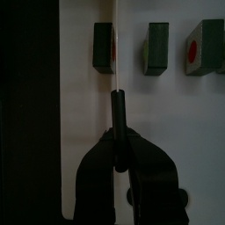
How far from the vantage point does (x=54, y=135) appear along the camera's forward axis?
8.18 inches

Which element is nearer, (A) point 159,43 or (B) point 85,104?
(A) point 159,43

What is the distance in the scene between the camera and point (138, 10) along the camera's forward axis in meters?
0.200

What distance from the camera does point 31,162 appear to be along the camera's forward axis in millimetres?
211

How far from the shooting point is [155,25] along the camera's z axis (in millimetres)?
151

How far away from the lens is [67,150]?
0.205 meters

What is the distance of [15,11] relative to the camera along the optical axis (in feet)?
0.722

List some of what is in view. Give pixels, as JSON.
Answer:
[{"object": "black handle", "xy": [117, 124]}]

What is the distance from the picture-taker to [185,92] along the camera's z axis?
191 millimetres

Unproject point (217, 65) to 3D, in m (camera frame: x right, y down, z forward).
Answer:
(0.112, -0.037, 0.146)

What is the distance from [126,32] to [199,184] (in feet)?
0.619

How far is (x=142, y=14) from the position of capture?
0.199 meters

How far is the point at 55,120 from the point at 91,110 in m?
0.057

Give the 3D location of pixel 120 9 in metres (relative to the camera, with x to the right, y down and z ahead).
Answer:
(0.011, -0.113, 0.201)

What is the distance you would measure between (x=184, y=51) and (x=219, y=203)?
0.162 m

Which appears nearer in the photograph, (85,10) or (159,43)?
(159,43)

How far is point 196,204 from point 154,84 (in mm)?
137
